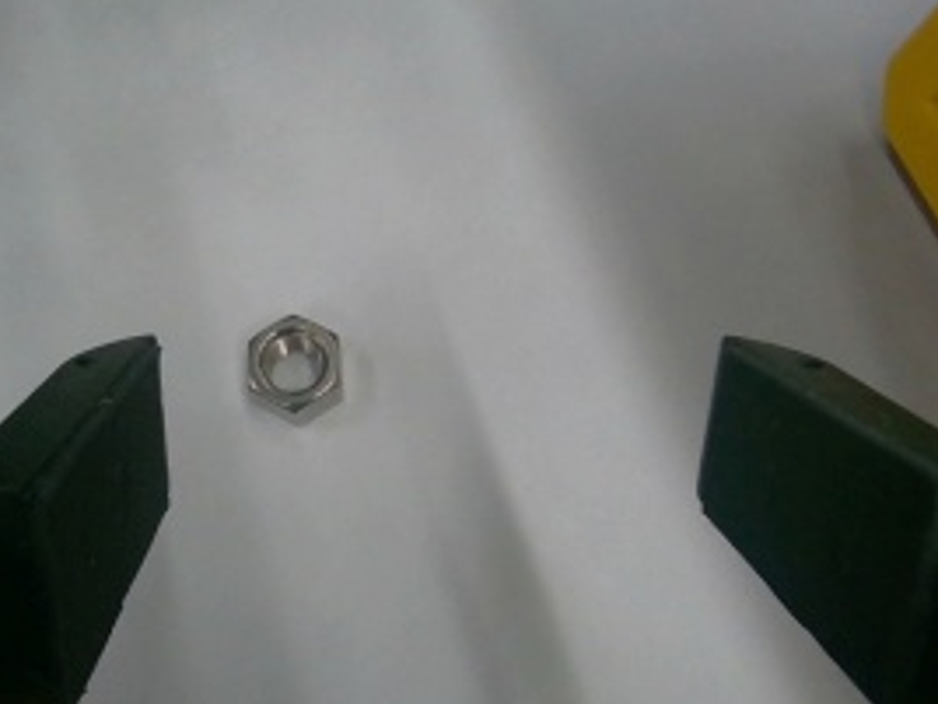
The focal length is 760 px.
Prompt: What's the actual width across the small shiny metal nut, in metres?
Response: 0.020 metres

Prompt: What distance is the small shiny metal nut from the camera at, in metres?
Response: 0.179 metres

